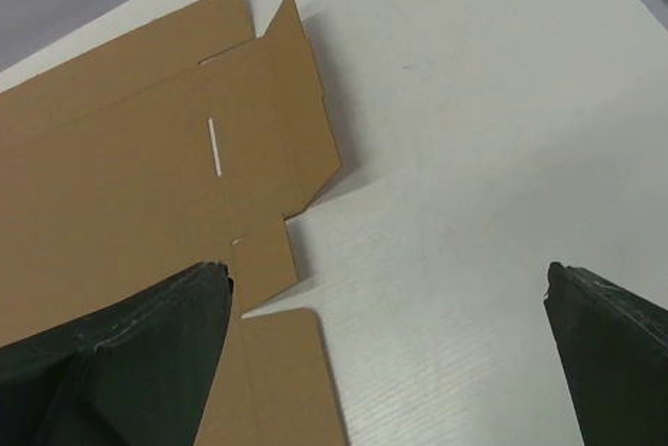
Q: Which edge of the narrow slit seen at (212,134), right or left as the camera sees it, should a person grab to hold it at the end nearest the gripper?
A: right
Q: From the point of view of a person staring straight into this camera, is the narrow slit seen at (212,134) toward their left or right?
A: right
